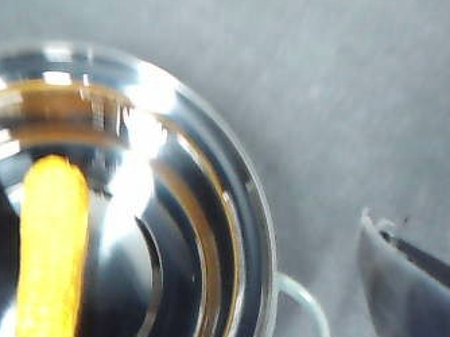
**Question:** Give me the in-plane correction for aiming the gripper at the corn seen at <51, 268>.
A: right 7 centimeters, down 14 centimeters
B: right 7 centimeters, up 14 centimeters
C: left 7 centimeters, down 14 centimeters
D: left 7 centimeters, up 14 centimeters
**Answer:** C

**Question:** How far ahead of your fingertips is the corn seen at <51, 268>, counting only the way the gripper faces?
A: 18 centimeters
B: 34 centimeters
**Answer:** A

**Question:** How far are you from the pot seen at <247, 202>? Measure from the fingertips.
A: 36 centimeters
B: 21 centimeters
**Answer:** B

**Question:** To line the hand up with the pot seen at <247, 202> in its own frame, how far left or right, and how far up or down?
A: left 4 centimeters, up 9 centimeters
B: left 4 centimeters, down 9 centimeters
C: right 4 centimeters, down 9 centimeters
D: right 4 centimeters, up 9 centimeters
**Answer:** C

